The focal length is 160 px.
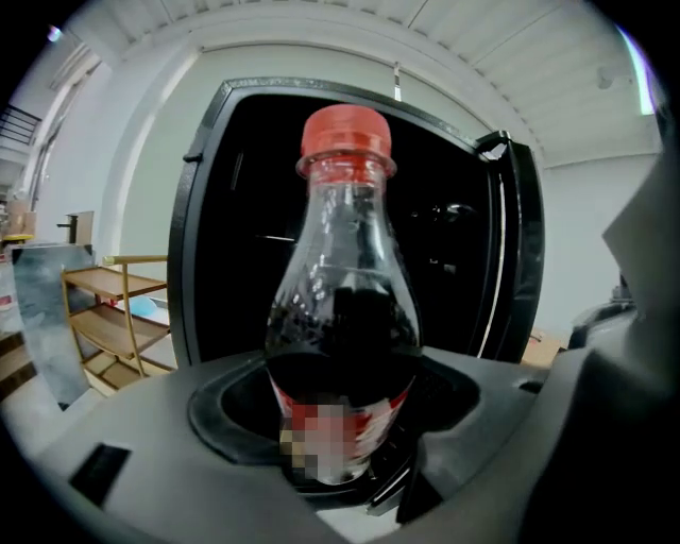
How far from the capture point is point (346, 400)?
2.83 inches

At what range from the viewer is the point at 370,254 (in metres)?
0.075

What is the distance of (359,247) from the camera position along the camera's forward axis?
75 millimetres

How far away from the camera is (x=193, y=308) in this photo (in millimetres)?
110

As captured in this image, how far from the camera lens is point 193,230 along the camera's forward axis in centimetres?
10.5

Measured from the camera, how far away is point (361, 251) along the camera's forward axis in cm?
7.5

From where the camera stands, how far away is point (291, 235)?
0.399m

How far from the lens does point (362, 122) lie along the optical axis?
0.071 meters
